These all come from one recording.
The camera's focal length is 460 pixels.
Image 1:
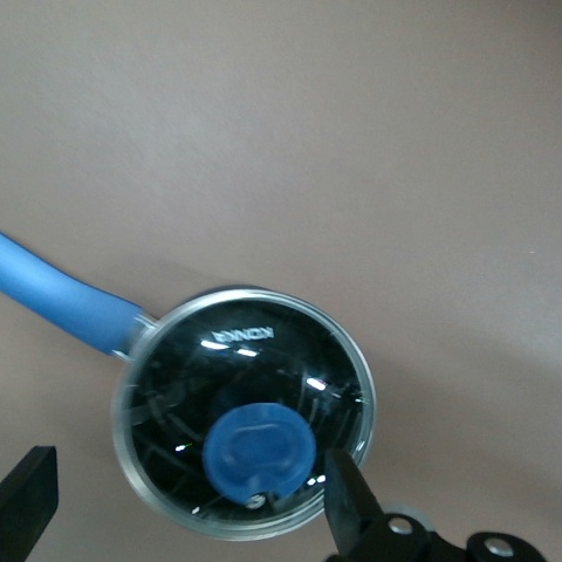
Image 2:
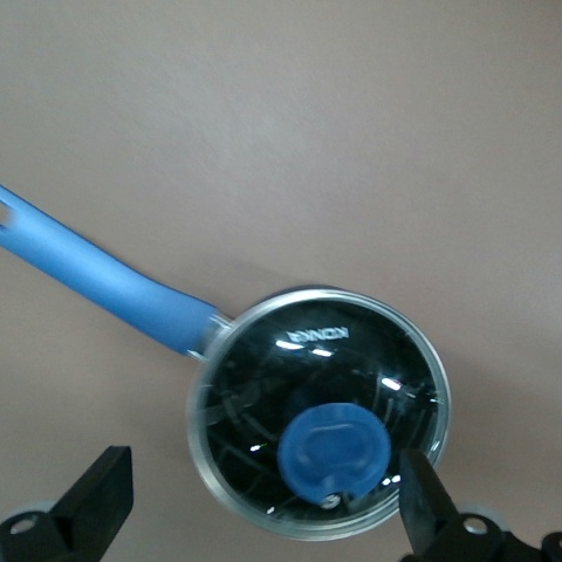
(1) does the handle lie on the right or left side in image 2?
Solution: Left
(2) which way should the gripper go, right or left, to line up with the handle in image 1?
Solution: Left
